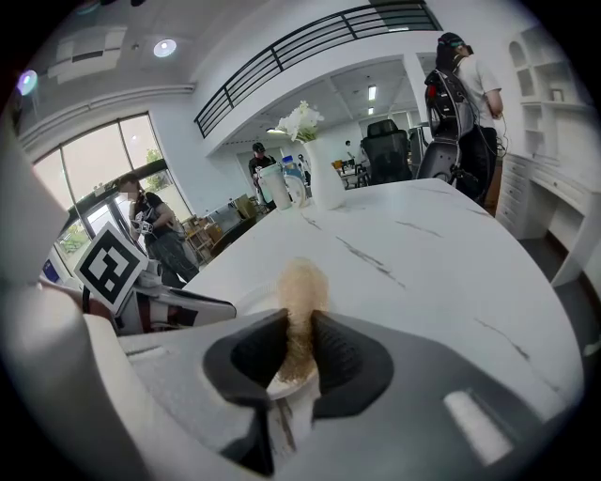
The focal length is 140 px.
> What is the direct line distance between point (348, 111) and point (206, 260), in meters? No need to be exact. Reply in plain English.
Estimated: 5.93 m.
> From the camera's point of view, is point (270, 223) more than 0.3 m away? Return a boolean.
True
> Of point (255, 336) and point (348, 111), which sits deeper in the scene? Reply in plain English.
Point (348, 111), I'd say.
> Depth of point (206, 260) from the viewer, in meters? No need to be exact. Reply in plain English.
Close to 2.62 m.
